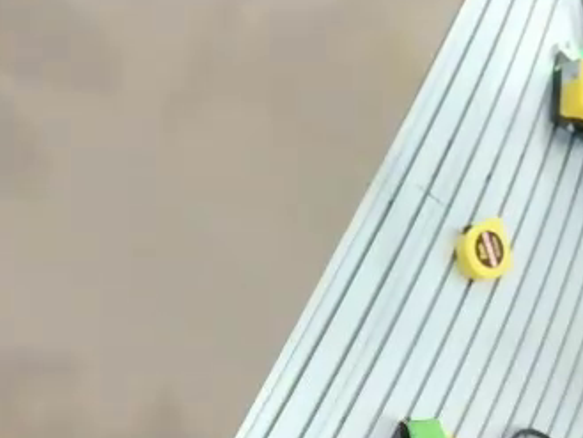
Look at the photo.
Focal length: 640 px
### Tell me the distance from the viewpoint to the spot at (x=339, y=146).
Depth: 18.7 inches.

### Looking at this photo, what's the depth of the spot at (x=378, y=22)?
I'd estimate 20.2 inches.

### What depth does the camera see the spot at (x=456, y=31) at?
I'd estimate 28.5 inches.

### Report the depth value at the spot at (x=513, y=243).
Approximately 27.5 inches.

### What distance is the spot at (x=436, y=190) from the camera at?
Maybe 26.3 inches.

### Estimate the camera's range to the spot at (x=523, y=367).
It's 26.5 inches away.

### distance camera the spot at (x=546, y=312)
Roughly 27.6 inches from the viewpoint.

